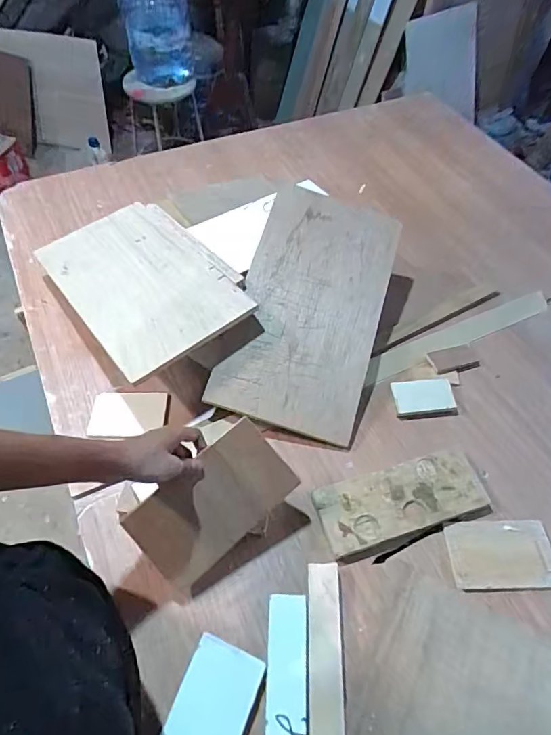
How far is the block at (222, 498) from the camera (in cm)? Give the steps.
Edge pixels: (149, 560), (277, 454)
True size ≈ 21.0 cm
Size in pixels = √((277 - 149)² + (560 - 454)²) = 166 px
Focal length ≈ 460 px
Depth = focal length · true size / size in pixels = 460 · 21.0 / 166 = 58.2 cm
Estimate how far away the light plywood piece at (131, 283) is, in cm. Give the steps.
Edge pixels: (97, 219), (184, 356)
True size ≈ 27.2 cm
Size in pixels = √((184 - 97)² + (356 - 219)²) = 162 px
Depth = focal length · true size / size in pixels = 460 · 27.2 / 162 = 77.2 cm
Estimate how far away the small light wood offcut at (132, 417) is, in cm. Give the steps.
Edge pixels: (90, 414), (168, 414)
True size ≈ 12.6 cm
Size in pixels = 168 - 90 = 78 px
Depth = focal length · true size / size in pixels = 460 · 12.6 / 78 = 74.3 cm
